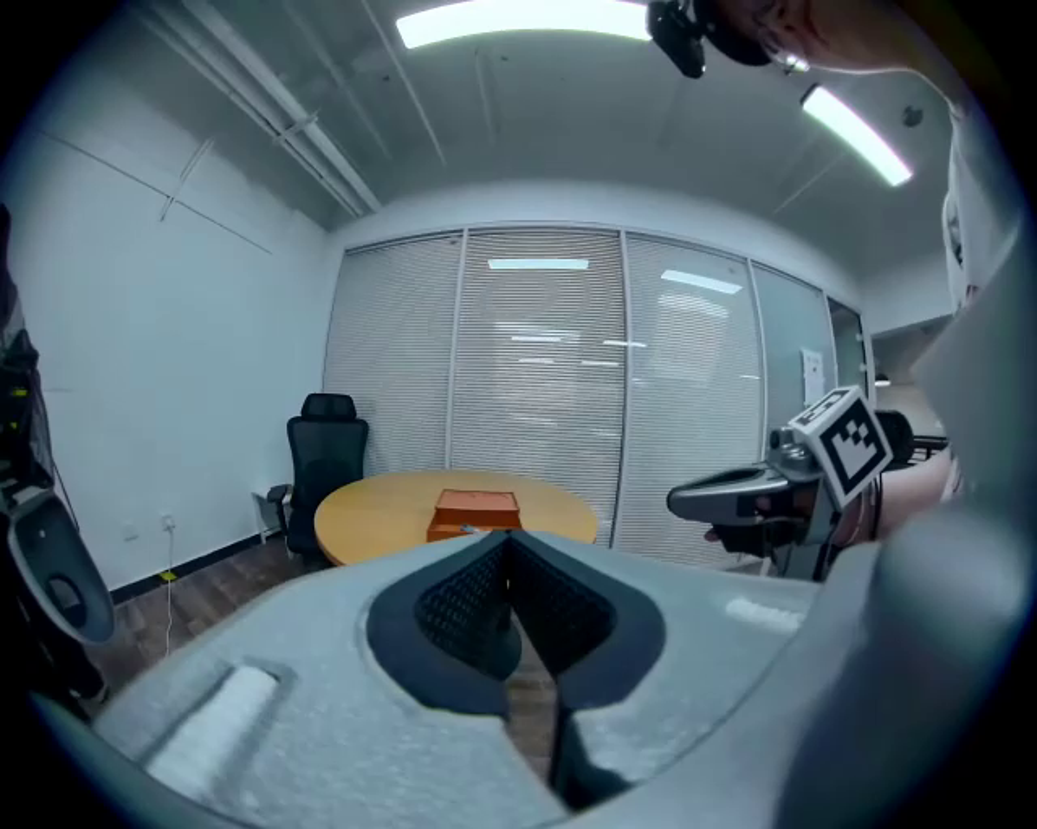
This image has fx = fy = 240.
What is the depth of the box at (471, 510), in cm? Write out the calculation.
Real size ≈ 25.1 cm
Edge pixels: (433, 516), (517, 505)
Size in pixels = √((517 − 433)² + (516 − 505)²) = 85 px
Distance = focal length × real size ÷ size in pixels = 240 × 25.1 ÷ 85 = 70.9 cm
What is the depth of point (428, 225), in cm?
154.8
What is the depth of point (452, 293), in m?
1.539
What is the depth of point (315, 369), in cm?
162.5
